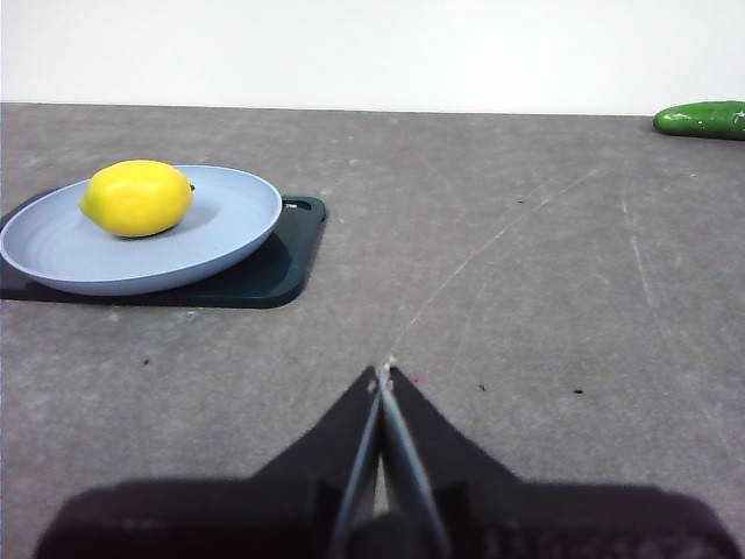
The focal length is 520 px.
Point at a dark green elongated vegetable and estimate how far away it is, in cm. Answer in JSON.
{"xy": [701, 117], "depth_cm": 62.4}
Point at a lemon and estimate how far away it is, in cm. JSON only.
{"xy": [137, 198], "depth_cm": 38.1}
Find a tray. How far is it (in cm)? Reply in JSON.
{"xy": [290, 250], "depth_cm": 40.4}
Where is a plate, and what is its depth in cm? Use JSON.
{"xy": [221, 238], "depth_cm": 41.3}
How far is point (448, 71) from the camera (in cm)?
70.4
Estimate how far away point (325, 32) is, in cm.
68.7
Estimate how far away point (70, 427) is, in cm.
27.0
